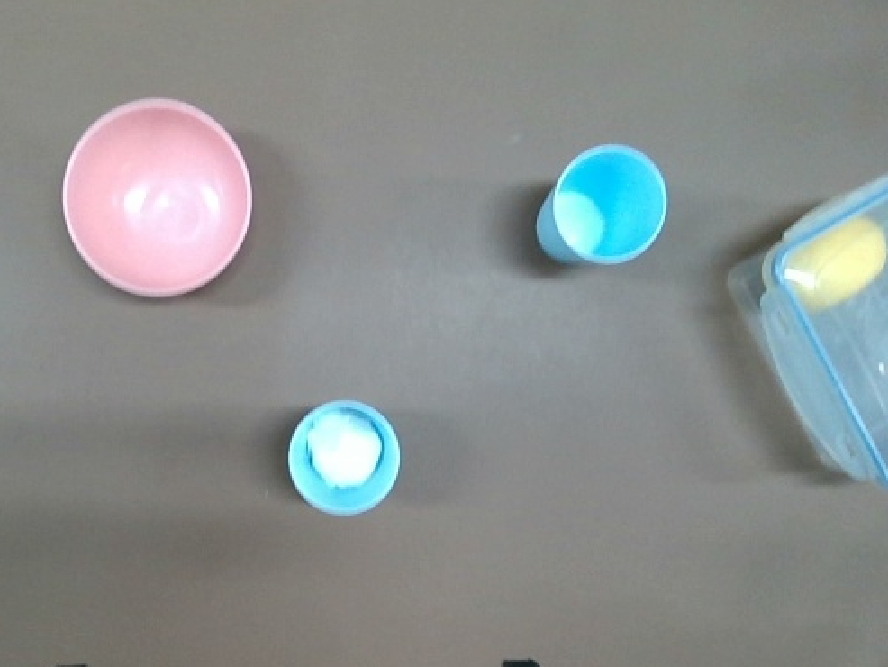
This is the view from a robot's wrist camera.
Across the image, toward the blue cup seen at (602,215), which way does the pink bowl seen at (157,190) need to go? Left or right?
Right
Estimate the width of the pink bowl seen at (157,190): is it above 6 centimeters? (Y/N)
Y
